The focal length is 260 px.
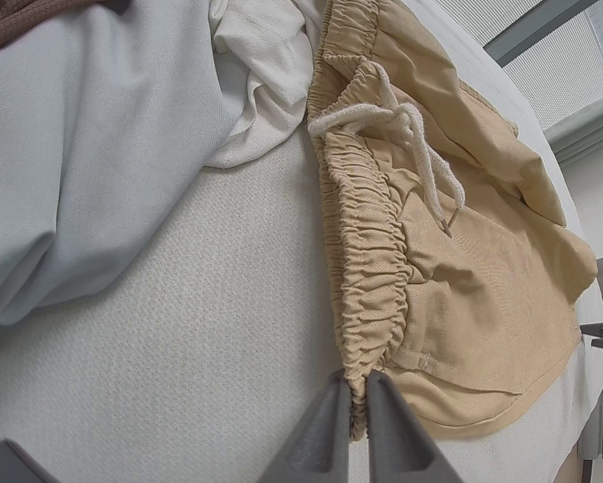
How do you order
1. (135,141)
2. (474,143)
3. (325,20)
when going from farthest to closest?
(474,143) → (325,20) → (135,141)

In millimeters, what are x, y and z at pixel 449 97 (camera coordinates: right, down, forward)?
(88, -91, 128)

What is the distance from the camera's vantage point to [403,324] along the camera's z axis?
89mm

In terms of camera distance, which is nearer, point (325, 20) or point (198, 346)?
point (198, 346)

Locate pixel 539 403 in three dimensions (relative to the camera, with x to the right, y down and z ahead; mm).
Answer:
(222, 163, 153)

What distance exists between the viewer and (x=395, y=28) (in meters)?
0.117

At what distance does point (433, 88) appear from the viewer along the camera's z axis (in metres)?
0.128

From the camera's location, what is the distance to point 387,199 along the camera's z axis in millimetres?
106

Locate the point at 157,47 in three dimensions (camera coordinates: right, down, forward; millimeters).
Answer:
(-61, -75, 82)

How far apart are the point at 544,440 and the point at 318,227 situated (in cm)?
31.6

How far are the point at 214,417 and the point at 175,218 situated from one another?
7.3 cm

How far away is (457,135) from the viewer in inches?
5.71

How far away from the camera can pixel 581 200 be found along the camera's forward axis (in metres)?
1.118

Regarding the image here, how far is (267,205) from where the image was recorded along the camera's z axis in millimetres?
116

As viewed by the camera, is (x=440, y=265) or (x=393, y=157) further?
(x=393, y=157)

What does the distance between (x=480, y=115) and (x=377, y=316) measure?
0.539ft

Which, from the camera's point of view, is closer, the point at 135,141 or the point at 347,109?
the point at 135,141

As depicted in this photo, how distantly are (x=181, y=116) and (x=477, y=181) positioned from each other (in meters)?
0.228

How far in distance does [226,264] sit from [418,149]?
0.104 metres

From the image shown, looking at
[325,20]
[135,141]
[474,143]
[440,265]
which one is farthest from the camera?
[474,143]

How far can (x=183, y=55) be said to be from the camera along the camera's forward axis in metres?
0.089

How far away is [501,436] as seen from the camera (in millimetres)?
122
